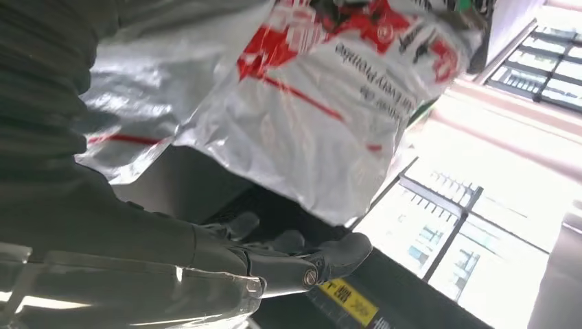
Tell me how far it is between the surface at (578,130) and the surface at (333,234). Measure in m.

My estimate is 2.579 m.

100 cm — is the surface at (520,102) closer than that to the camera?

no

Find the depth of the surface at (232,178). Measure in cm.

32.5 cm or so.

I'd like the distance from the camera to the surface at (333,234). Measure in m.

That's 0.315 m.

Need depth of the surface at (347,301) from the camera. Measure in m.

Roughly 0.271 m from the viewpoint.

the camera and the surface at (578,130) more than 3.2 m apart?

no

